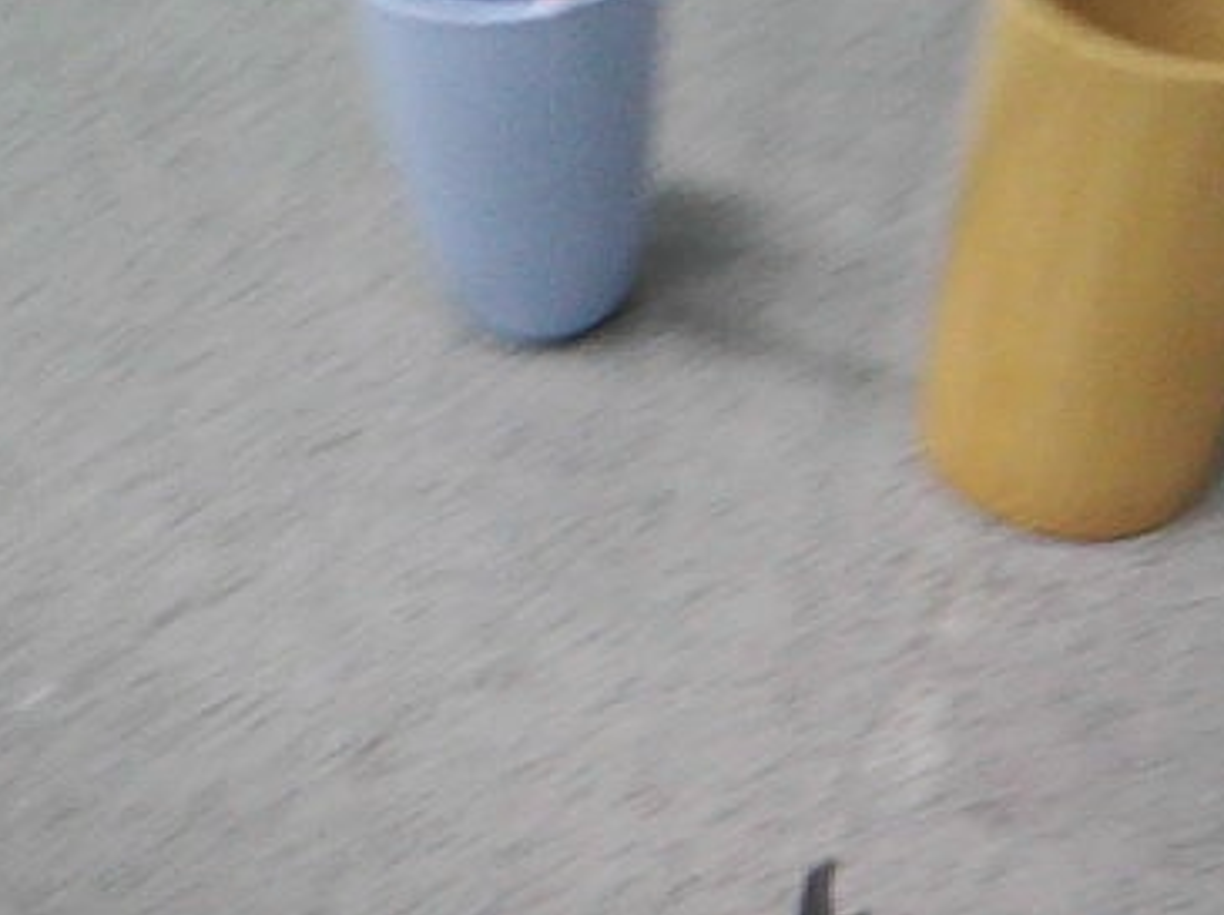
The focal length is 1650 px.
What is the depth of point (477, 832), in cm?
35.5
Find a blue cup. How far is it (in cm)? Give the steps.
Location: (514, 98)
Endpoints: (372, 77), (652, 108)
Size in pixels = √((652 - 372)² + (108 - 77)²) = 282 px
Physical size ≈ 6.9 cm
Distance = focal length × physical size / size in pixels = 1650 × 6.9 / 282 = 40.4 cm
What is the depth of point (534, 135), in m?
0.40
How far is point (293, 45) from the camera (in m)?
0.56
